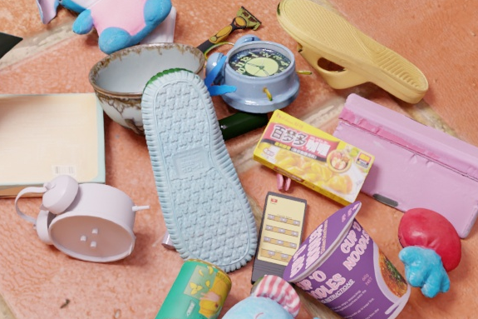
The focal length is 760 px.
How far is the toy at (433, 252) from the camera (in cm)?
100.3
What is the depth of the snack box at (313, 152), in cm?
104.7
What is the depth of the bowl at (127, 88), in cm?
104.7
